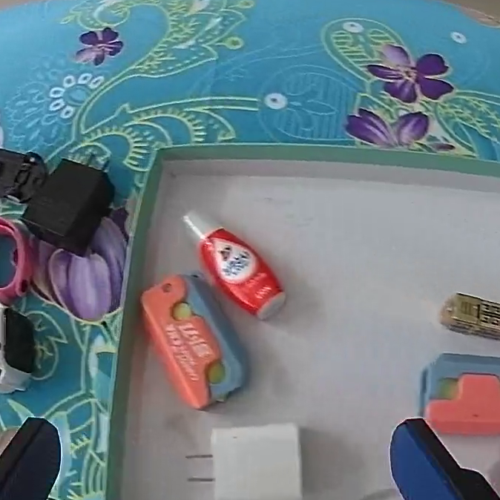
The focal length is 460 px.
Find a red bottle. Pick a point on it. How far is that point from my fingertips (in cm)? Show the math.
Where the fingertips would meet: pixel (226, 425), depth ≈ 12.9 cm
Red bottle: pixel (242, 265), depth ≈ 24.3 cm
Ahead = object depth - fingertip depth = 24.3 - 12.9 = 11.4 cm
Right of the fingertips ≈ 0.9 cm
Down from the fingertips ≈ -5.5 cm
Total distance = sqrt(ahead^2 + right^2 + down^2) = sqrt(11.4^2 + 0.9^2 + (-5.5)^2) = 12.7 cm
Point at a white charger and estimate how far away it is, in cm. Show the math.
Location: (258, 464)
Edge pixels: (212, 468), (302, 464)
Size in pixels = sqrt((302 - 212)^2 + (468 - 464)^2) = 90 px
Real size ≈ 4.3 cm
Depth = focal length * real size / size in pixels = 460 * 4.3 / 90 = 22.0 cm
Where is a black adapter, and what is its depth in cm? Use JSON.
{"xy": [69, 205], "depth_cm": 26.4}
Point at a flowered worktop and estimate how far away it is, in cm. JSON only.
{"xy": [298, 50], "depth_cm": 30.4}
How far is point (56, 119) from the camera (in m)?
0.310
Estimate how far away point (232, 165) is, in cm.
27.4
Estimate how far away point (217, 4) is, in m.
0.324
